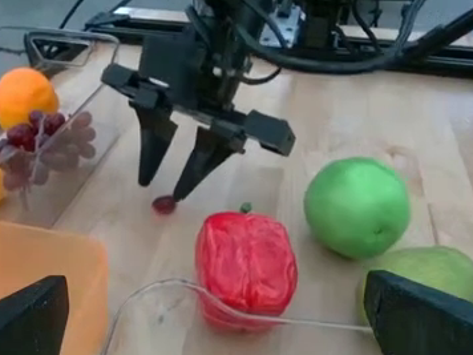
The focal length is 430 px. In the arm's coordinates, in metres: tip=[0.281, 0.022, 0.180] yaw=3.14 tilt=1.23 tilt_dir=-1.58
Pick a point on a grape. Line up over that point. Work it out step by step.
Grape: pixel (165, 205)
Spot straight below the gripper: below the image
Offset right in the image ≈ -0.017 m
Offset up in the image ≈ 0.246 m
Image right, in the arm's axes = (cos(yaw), sin(yaw)) = (cos(3.14), sin(3.14)) = (-1.000, 0.002)
Image up, in the arm's axes = (-sin(yaw), cos(yaw)) = (-0.002, -1.000)
Move = offset right × image right + offset up × image up = -0.017 × (-1.000, 0.002) + 0.246 × (-0.002, -1.000) = (0.017, -0.246) m
Goal = tip + move = (0.281, 0.022) + (0.017, -0.246) = (0.298, -0.224) m
Length of the move = √(0.017² + (-0.246)²) = 0.247 m
Already lined up (within 0.02 m)? 0.247 ≥ 0.02, so no
